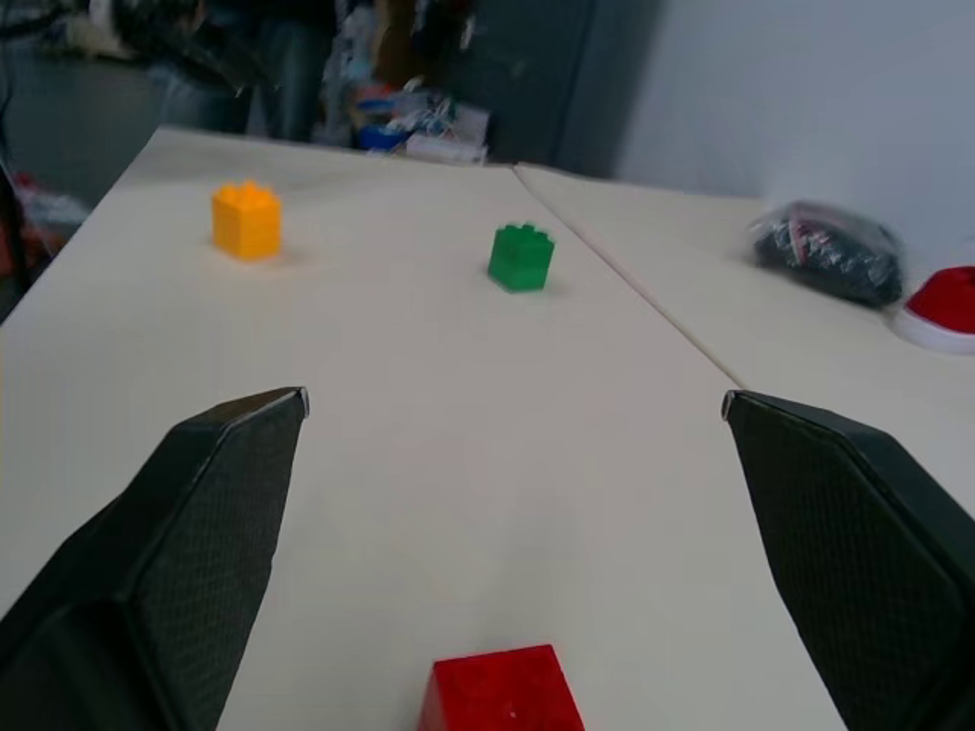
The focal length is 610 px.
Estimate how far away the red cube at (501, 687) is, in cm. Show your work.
Physical size ≈ 3.2 cm
Edges: (428, 687), (569, 687)
Size in pixels = 569 - 428 = 141 px
Depth = focal length * physical size / size in pixels = 610 * 3.2 / 141 = 13.8 cm
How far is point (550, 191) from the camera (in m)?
0.698
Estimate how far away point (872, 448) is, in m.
0.070
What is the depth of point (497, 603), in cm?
19.9
